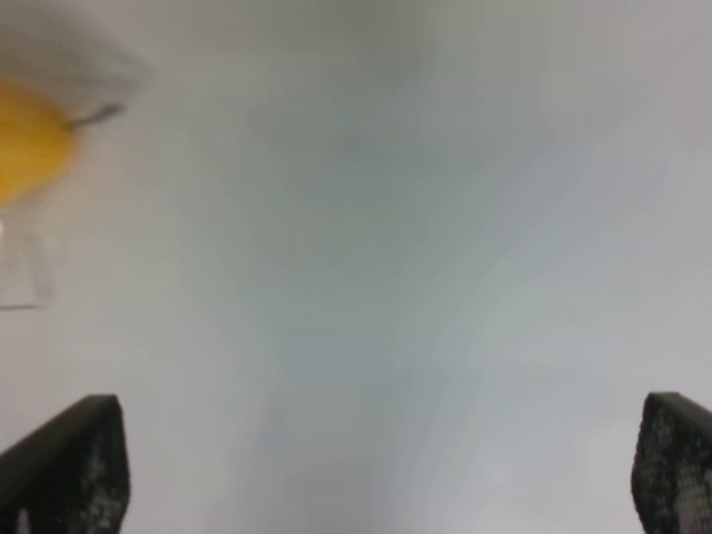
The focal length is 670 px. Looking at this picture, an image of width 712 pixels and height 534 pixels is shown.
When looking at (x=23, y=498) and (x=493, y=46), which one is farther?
(x=493, y=46)

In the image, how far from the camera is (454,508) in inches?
11.69

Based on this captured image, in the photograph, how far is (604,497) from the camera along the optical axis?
0.286 metres

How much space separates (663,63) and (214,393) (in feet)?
0.751

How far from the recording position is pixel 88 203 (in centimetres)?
30.2

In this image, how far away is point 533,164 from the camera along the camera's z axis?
0.267m

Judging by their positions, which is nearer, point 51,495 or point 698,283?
point 51,495

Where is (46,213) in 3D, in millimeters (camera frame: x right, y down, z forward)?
(-139, -26, 307)

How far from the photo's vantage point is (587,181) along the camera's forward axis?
0.265 meters

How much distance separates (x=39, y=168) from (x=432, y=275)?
0.169m

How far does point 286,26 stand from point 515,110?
0.321 feet

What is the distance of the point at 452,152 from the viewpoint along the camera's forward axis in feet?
0.889

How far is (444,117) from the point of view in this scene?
0.882 feet

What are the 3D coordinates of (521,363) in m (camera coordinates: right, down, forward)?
(0.070, 0.038, 0.281)

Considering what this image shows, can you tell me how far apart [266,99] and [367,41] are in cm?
4.8

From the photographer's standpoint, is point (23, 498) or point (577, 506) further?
point (577, 506)

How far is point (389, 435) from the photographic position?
29.6 cm

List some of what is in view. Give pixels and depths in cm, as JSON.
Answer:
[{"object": "blurred yellow fruit", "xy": [30, 150], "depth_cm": 27.0}]
